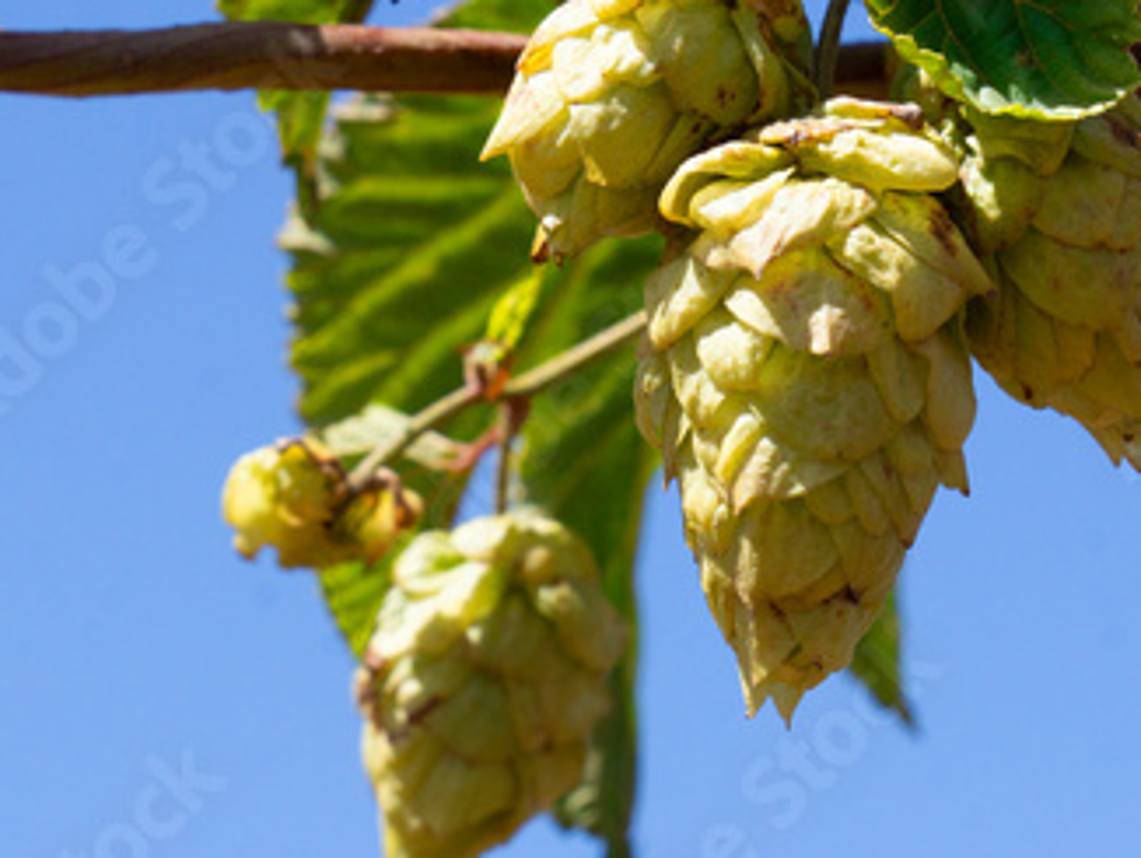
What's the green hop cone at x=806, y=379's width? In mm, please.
About 24 millimetres
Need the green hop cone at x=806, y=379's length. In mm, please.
About 44 millimetres
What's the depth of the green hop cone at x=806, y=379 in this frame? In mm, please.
About 239 millimetres
